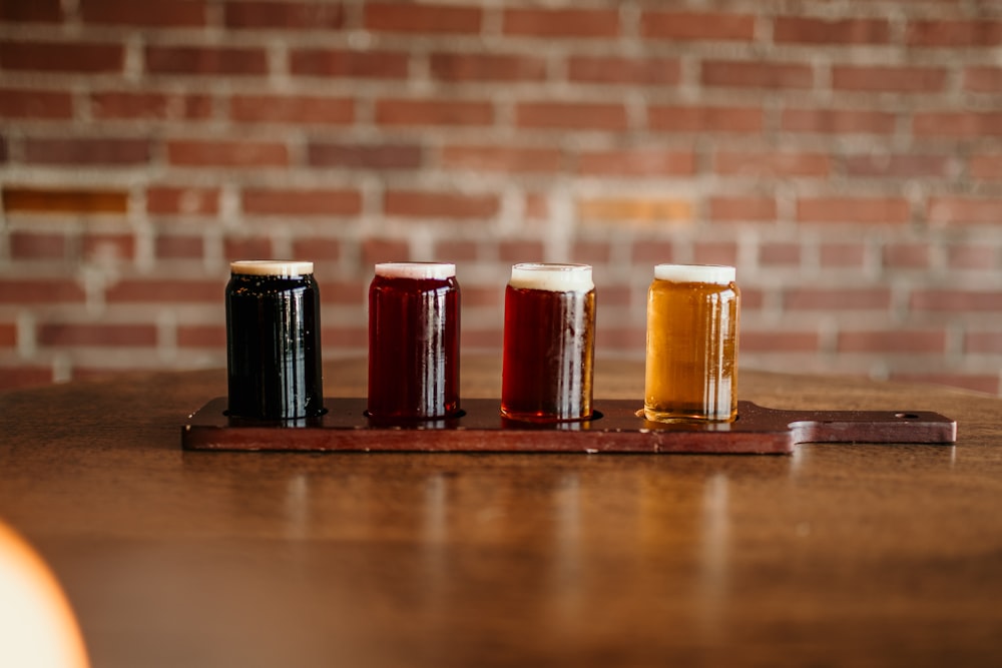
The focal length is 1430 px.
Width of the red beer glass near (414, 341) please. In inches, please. 2.1
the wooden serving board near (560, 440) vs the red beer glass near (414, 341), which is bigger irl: wooden serving board
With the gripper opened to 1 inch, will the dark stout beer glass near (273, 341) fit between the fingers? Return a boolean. False
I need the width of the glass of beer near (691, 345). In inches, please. 2.1
